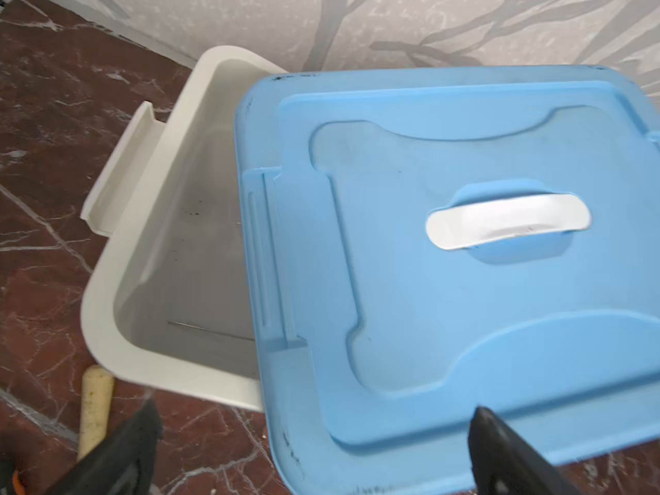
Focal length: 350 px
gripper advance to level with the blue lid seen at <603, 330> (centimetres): 8
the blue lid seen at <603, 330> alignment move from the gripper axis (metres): 0.16 right, then 0.04 down
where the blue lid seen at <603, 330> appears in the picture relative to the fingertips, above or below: above
